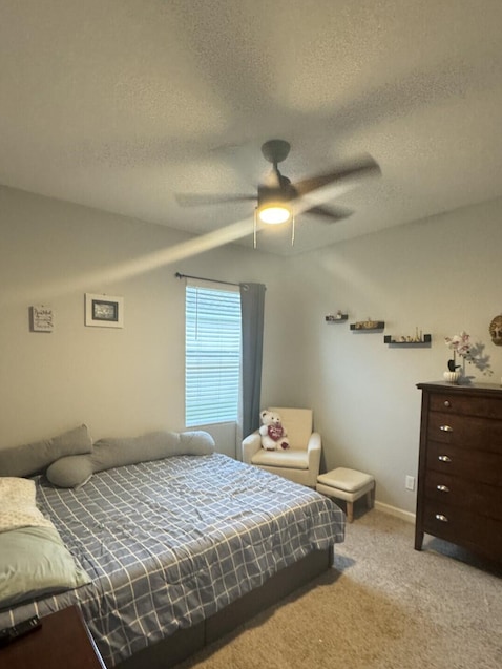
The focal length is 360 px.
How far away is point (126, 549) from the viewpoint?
1.60 metres

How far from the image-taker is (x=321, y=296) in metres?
4.04

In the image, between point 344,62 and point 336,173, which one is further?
point 336,173

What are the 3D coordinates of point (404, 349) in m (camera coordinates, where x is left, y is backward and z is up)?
(-1.37, -3.30, -0.16)

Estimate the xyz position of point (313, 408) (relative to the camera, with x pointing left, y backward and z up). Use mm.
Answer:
(-706, -4060, -865)

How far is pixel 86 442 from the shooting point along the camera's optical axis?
2694mm

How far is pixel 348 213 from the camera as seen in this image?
241 centimetres

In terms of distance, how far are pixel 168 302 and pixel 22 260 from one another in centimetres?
121

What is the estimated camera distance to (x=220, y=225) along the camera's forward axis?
3.43 m

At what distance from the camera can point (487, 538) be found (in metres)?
2.26

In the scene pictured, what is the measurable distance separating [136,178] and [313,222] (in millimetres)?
1534

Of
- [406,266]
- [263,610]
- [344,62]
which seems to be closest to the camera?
[344,62]

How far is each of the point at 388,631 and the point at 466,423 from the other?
138 centimetres

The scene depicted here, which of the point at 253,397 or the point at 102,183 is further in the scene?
the point at 253,397

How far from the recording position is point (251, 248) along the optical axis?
13.5 ft

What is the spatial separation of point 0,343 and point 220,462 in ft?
6.31

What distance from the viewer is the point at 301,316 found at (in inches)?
168

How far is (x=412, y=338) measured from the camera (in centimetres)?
318

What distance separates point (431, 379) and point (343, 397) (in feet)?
2.97

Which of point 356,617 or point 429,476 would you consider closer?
point 356,617

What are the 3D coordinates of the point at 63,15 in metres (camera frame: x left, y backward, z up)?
(0.65, -1.35, 1.07)

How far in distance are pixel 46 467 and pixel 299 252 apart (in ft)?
10.9

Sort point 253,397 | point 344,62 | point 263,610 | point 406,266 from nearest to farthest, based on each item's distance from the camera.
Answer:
point 344,62 → point 263,610 → point 406,266 → point 253,397
